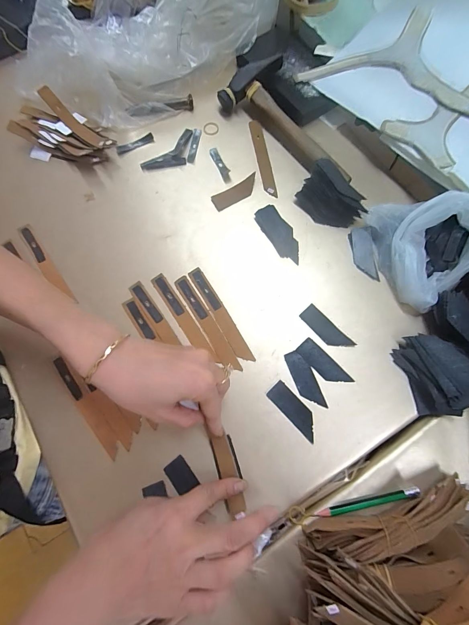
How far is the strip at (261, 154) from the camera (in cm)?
39.5
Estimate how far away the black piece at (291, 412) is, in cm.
30.5
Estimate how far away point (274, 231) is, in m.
0.358
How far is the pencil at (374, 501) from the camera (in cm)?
27.8
